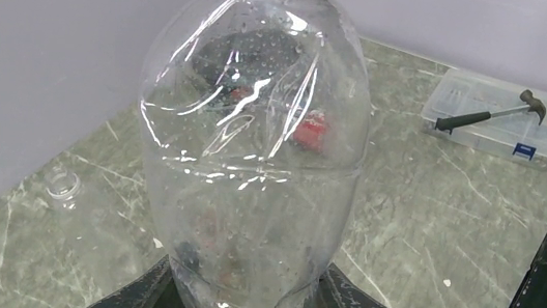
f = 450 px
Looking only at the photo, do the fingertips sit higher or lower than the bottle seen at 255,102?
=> Lower.
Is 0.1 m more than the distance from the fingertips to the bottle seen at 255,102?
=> Yep.
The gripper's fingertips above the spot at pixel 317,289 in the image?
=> Yep.
